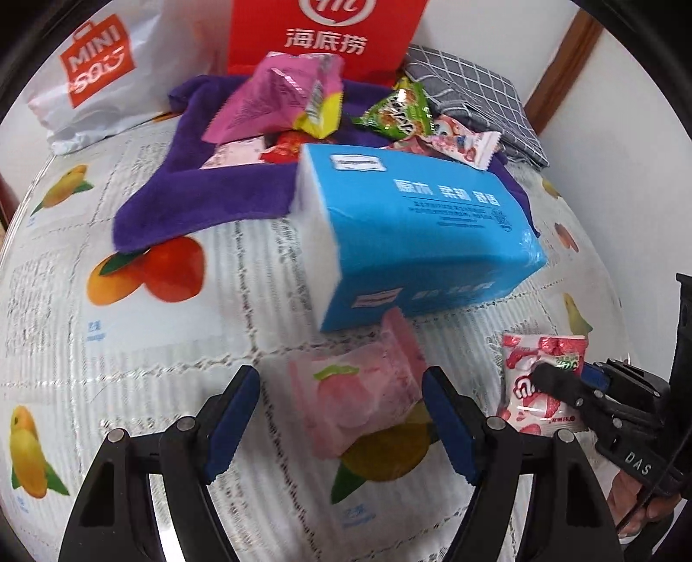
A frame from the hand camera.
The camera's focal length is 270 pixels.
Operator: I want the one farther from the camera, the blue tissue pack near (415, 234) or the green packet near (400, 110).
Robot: the green packet
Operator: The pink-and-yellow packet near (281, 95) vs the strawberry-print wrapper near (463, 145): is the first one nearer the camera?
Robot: Yes.
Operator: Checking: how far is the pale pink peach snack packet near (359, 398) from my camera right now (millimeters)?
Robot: About 105 mm from the camera.
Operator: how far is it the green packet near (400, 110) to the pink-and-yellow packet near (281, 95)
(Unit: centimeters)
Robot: approx 13.3 cm
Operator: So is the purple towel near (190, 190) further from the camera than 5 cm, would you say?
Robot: Yes.
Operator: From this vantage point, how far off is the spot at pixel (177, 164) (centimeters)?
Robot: Estimated at 13.1 cm.
